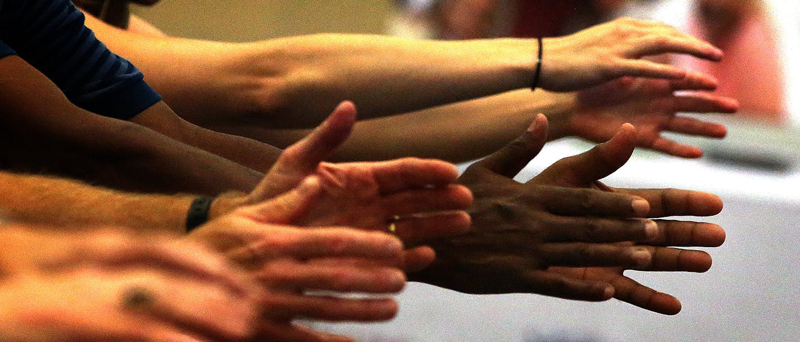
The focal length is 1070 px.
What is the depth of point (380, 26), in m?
1.067
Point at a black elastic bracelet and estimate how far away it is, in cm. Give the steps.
Location: (537, 68)
Opposite edges: (534, 90), (541, 37)
Size in the image = sqrt((541 - 534)**2 + (90 - 37)**2) = 53 px
True size ~ 5.5 cm
Distance from the camera = focal length * true size / size in the image = 1070 * 5.5 / 53 = 111.0 cm
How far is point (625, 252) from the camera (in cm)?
92.2
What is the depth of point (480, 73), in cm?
106.7
